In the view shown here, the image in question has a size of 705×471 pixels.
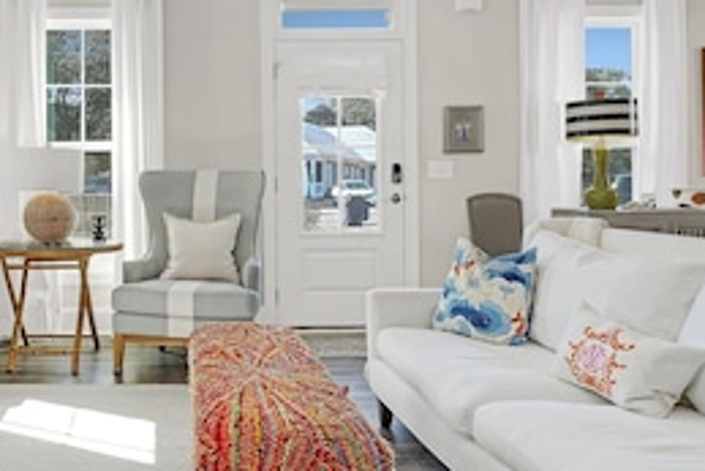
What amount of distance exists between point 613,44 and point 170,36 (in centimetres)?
305

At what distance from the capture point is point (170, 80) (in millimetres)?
5549

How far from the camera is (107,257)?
554cm

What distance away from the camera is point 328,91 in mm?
5858

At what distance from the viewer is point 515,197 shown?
6.07 meters

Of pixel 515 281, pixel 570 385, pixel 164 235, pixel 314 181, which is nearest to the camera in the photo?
pixel 570 385

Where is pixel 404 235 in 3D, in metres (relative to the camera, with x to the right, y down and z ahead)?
(0.31, -0.01, 6.03)

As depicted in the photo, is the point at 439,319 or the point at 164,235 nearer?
the point at 439,319

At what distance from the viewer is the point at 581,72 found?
242 inches

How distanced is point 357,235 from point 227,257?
139 centimetres

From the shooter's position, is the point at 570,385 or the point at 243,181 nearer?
the point at 570,385

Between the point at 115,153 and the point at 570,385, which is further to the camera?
the point at 115,153

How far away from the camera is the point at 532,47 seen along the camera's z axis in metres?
6.04

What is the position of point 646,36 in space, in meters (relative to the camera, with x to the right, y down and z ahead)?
(1.89, -1.35, 6.25)

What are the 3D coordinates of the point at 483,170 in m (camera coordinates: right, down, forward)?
(0.83, -0.45, 6.11)

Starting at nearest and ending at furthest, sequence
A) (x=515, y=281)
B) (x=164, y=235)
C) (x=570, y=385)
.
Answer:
(x=570, y=385)
(x=515, y=281)
(x=164, y=235)

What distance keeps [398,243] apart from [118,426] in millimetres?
2871

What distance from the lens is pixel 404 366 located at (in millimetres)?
3326

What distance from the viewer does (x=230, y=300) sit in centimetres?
442

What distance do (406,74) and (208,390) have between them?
404cm

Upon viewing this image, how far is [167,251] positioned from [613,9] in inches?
138

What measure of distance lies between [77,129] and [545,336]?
338 cm

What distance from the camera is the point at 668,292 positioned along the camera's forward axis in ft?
9.49
